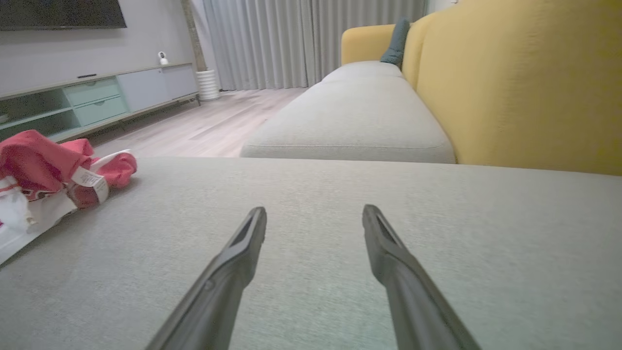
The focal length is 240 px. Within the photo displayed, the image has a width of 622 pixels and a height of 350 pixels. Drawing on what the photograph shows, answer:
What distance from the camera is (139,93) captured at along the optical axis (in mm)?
2171

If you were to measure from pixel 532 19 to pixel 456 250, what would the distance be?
42.1cm

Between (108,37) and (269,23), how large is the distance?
1.956m

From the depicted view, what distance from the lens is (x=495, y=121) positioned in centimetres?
44.2

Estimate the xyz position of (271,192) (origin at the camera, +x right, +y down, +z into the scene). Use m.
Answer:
(-0.053, -0.002, 0.314)

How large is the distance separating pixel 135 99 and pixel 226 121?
2.780 feet

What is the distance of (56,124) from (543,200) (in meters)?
2.628

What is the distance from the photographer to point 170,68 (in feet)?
8.107

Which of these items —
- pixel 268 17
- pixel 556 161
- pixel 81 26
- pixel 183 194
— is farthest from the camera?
pixel 268 17

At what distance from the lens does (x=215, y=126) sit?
2.095 metres

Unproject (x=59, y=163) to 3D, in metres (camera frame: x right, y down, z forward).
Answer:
(-0.283, -0.035, 0.256)

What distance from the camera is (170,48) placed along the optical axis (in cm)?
282.6

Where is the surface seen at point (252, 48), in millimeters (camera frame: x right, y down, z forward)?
(-861, -2149, 3483)

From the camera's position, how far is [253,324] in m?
0.169

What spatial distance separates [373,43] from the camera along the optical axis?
232.7 cm

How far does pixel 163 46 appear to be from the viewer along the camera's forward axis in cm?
272.1

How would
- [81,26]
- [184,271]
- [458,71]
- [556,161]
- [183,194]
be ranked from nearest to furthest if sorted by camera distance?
1. [184,271]
2. [183,194]
3. [556,161]
4. [458,71]
5. [81,26]

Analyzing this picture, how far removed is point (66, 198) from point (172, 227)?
165 millimetres

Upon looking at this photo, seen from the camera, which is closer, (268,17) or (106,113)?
(106,113)

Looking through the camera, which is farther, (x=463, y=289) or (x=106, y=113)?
(x=106, y=113)

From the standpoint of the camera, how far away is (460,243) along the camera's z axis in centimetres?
21.2

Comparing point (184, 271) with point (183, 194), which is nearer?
point (184, 271)

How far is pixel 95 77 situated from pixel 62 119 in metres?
0.404
